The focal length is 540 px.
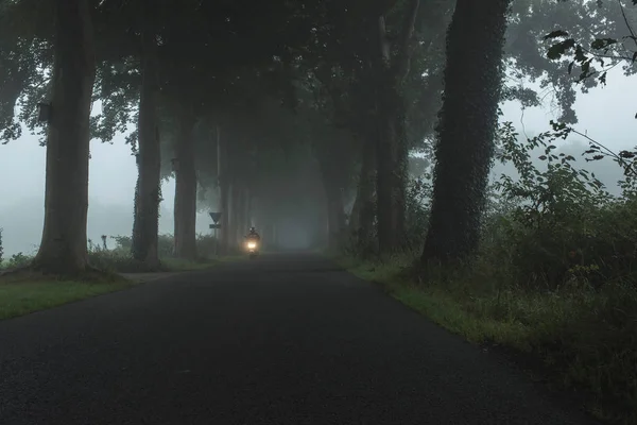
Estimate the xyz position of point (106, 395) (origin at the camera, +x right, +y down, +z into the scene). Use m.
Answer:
(-1.49, 1.29, 3.80)

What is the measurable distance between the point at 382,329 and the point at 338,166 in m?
27.8

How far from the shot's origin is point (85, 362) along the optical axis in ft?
15.8

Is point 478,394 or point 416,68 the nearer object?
point 478,394

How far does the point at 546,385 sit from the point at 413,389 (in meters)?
1.05

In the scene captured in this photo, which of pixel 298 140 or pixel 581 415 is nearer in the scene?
pixel 581 415

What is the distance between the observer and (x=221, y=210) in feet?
121

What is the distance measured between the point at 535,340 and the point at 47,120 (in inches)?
520

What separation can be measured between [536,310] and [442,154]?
6.15 m

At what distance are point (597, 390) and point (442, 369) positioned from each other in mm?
1210

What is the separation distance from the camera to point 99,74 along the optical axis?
23.9 meters

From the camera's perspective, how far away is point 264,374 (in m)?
4.41

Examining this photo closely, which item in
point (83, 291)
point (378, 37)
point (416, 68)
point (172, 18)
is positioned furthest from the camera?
point (416, 68)

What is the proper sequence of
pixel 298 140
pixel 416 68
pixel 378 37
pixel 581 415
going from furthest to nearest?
pixel 298 140
pixel 416 68
pixel 378 37
pixel 581 415

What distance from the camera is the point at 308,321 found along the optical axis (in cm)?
729

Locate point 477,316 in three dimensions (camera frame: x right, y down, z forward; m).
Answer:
(2.06, 1.35, 7.04)

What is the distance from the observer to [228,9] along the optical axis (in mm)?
16484

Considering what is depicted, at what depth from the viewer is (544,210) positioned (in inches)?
355

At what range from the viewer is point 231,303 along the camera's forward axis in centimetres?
947

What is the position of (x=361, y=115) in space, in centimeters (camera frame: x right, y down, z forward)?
(183, -413, 2303)

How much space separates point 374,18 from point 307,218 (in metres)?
56.1

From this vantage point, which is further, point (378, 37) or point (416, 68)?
point (416, 68)

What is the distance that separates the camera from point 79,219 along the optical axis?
13992mm
